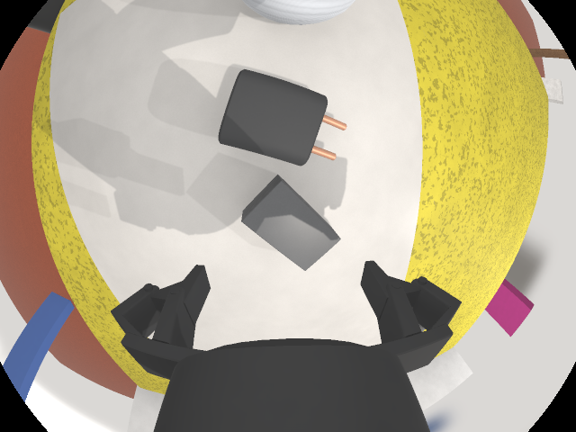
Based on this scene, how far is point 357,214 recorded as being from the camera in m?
0.144

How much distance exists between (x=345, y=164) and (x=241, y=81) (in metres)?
0.083

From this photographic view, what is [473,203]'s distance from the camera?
6.64 inches

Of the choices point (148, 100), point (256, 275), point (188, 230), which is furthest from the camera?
point (256, 275)

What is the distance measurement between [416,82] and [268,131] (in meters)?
0.128

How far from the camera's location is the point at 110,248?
0.121 meters

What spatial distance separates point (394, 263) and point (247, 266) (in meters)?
0.137

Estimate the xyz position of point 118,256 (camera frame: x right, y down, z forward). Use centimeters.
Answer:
(-14.4, 3.4, 12.5)

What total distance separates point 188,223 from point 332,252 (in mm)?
109

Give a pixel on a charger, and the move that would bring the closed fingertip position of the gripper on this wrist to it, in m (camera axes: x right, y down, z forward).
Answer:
(274, 118), offset (-0.005, -0.078, -0.012)

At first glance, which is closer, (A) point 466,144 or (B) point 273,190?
(B) point 273,190

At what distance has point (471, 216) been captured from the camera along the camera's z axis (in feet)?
0.576

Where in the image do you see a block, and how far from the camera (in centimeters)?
(289, 224), 11.7 centimeters

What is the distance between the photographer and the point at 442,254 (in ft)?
0.613

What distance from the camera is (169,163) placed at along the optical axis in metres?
0.109

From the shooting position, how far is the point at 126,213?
0.114 m

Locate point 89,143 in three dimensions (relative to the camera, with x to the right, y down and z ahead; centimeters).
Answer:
(-14.5, -5.3, 8.8)

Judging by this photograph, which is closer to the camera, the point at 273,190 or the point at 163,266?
the point at 273,190

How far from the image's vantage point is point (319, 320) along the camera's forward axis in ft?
0.613
